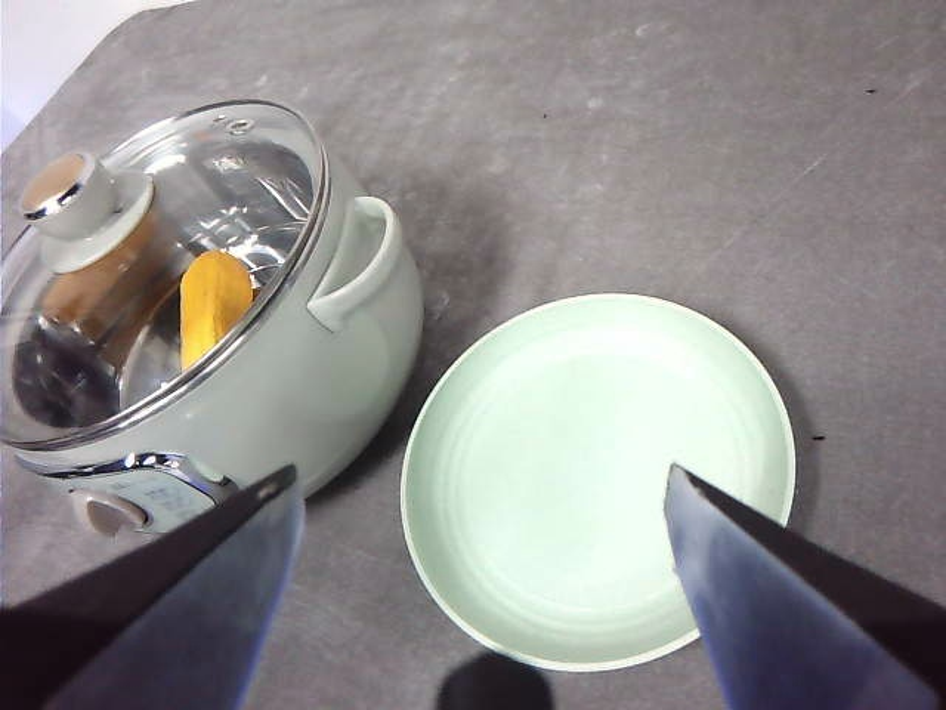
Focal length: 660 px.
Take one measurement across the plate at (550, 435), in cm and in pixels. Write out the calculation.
Physical size: about 19.8 cm
Edges: (471, 635), (712, 321)
Size in the image = sqrt((712 - 471)^2 + (635 - 321)^2) = 396 px
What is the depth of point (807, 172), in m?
0.41
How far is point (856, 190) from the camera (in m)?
0.39
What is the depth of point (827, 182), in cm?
40.1
